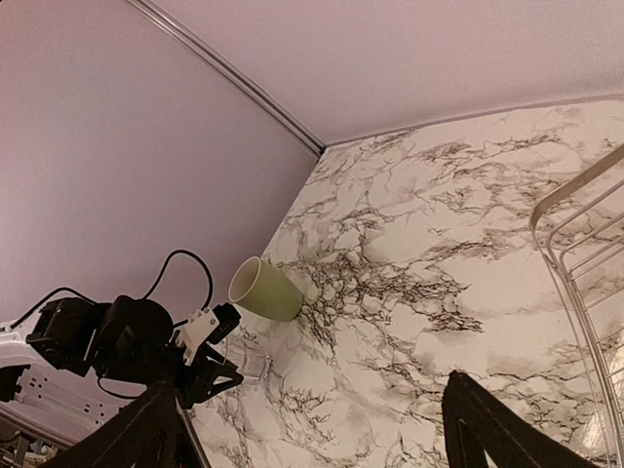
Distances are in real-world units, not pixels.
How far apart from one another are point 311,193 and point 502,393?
1.901 feet

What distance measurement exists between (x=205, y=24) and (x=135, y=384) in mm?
870

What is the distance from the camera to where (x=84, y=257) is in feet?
2.04

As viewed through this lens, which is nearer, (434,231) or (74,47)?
(434,231)

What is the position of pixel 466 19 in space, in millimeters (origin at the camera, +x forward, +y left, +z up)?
(344, -213, 278)

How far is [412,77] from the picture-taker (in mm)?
499

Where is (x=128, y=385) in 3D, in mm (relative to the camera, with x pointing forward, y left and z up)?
(695, 434, -379)

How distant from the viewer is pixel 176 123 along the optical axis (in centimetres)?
71.4

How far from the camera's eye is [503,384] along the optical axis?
0.24 m

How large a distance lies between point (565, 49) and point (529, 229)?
239 millimetres

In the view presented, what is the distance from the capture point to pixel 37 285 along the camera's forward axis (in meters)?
0.57

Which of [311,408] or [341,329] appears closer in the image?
[311,408]

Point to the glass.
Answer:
(240, 356)

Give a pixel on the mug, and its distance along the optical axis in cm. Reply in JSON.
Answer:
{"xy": [265, 290], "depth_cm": 49.3}

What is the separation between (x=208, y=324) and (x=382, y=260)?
24.9cm

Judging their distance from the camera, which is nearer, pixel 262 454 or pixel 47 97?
pixel 262 454

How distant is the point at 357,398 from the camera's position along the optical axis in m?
0.35

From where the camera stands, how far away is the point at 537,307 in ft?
0.84

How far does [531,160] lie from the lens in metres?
0.34
